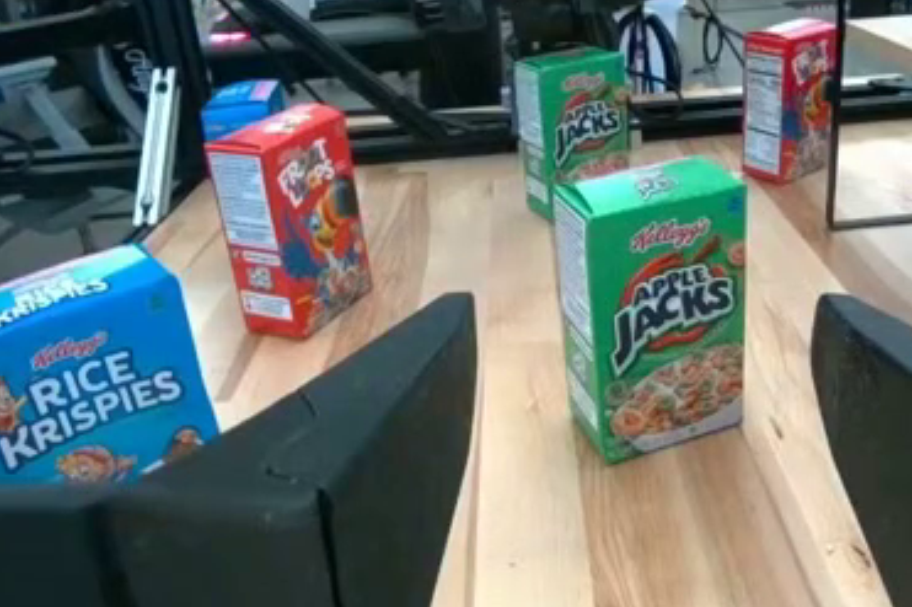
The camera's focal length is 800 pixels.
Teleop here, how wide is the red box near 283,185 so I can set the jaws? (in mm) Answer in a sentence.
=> The breadth of the red box near 283,185 is about 75 millimetres.
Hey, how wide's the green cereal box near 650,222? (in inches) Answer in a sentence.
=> The breadth of the green cereal box near 650,222 is about 3.1 inches.
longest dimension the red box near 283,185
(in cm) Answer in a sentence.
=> Physically, the red box near 283,185 is about 12.5 centimetres in length.
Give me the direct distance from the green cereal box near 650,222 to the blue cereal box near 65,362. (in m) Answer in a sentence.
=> The blue cereal box near 65,362 lies at a distance from the green cereal box near 650,222 of about 0.212 metres.
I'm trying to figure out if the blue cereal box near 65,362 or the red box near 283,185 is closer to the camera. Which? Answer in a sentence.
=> Between the blue cereal box near 65,362 and the red box near 283,185, the one closer to the camera is the blue cereal box.
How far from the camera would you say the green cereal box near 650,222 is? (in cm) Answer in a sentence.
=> The estimated depth of the green cereal box near 650,222 from the camera is 31.7 centimetres.
